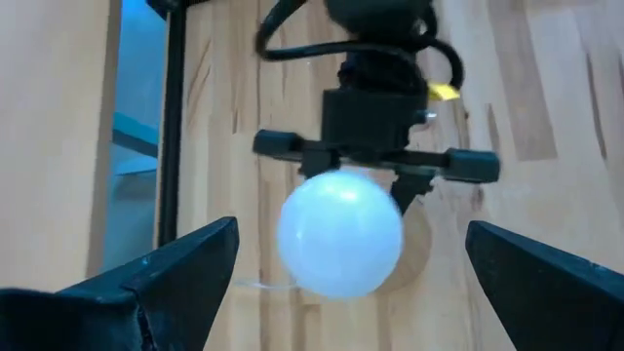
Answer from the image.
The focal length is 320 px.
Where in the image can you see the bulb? 340,232
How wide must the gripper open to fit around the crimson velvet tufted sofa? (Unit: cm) I can't answer that: there isn't a crimson velvet tufted sofa in the photo.
